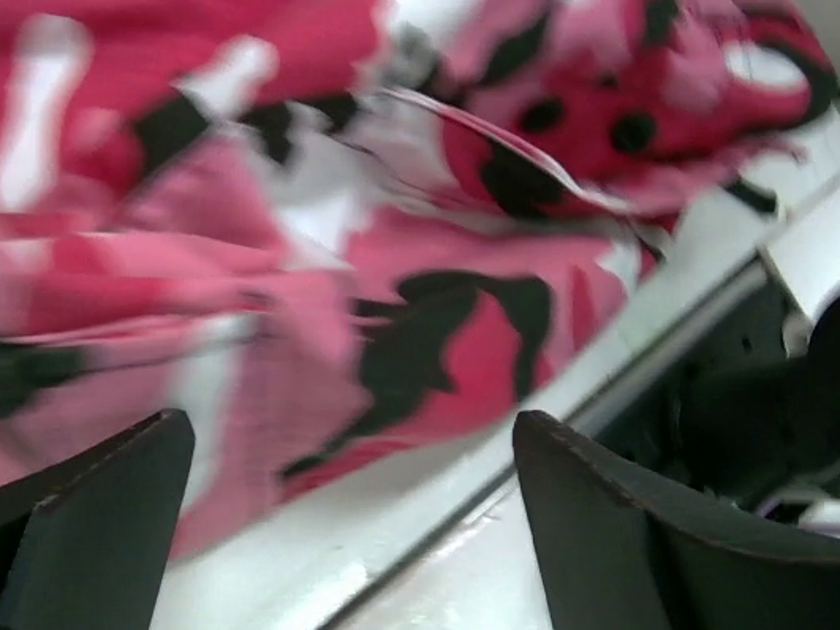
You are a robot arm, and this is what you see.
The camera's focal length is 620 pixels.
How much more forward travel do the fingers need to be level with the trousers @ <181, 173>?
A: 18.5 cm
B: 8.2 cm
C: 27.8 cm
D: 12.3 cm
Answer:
B
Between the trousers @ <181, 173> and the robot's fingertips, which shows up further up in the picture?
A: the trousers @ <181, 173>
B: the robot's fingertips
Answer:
A
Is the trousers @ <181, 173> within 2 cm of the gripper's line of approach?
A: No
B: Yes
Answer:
A
